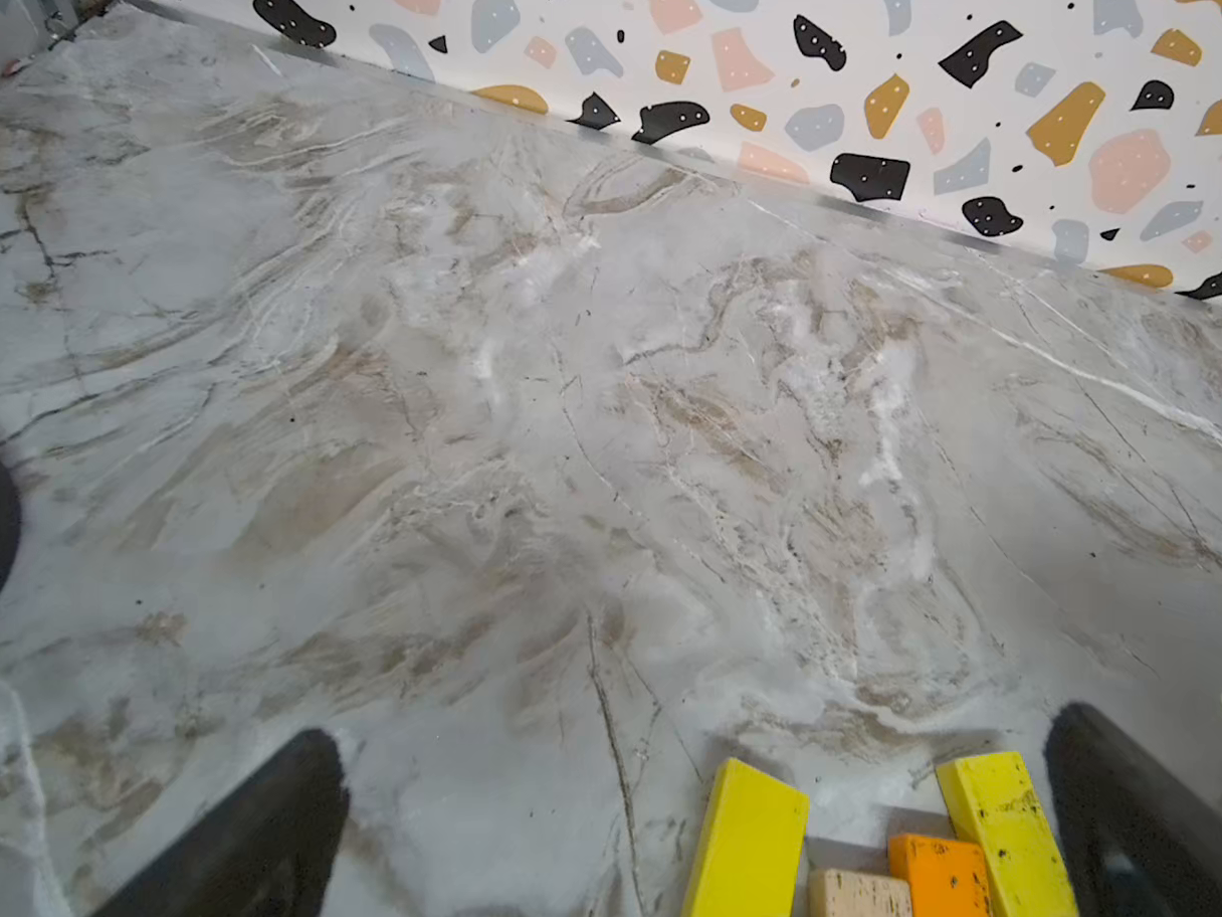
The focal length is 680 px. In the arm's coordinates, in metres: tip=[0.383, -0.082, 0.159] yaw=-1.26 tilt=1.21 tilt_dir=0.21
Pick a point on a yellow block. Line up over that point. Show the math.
Yellow block: at (738, 905)
Spot straight below the gripper: (544, 896)
Offset right in the picture ≈ 0.056 m
Offset up in the picture ≈ -0.002 m
Picture right, in the arm's axes = (cos(yaw), sin(yaw)) = (cos(-1.26), sin(-1.26)) = (0.306, -0.952)
Picture up, in the arm's axes = (-sin(yaw), cos(yaw)) = (0.952, 0.306)
Move = offset right × picture right + offset up × picture up = 0.056 × (0.306, -0.952) + (-0.002) × (0.952, 0.306) = (0.015, -0.054) m
Goal = tip + move = (0.383, -0.082) + (0.015, -0.054) = (0.398, -0.136) m
Length of the move = √(0.015² + (-0.054)²) = 0.056 m
Lined up already (within 0.02 m)? 0.056 ≥ 0.02, so no
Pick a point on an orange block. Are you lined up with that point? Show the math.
Orange block: at (946, 875)
Spot straight below the gripper: (544, 896)
Offset right in the picture ≈ 0.129 m
Offset up in the picture ≈ 0.006 m
Picture right, in the arm's axes = (cos(yaw), sin(yaw)) = (cos(-1.26), sin(-1.26)) = (0.306, -0.952)
Picture up, in the arm's axes = (-sin(yaw), cos(yaw)) = (0.952, 0.306)
Move = offset right × picture right + offset up × picture up = 0.129 × (0.306, -0.952) + 0.006 × (0.952, 0.306) = (0.045, -0.121) m
Goal = tip + move = (0.383, -0.082) + (0.045, -0.121) = (0.428, -0.203) m
Length of the move = √(0.045² + (-0.121)²) = 0.129 m
Lined up (within 0.02 m)? 0.129 ≥ 0.02, so no
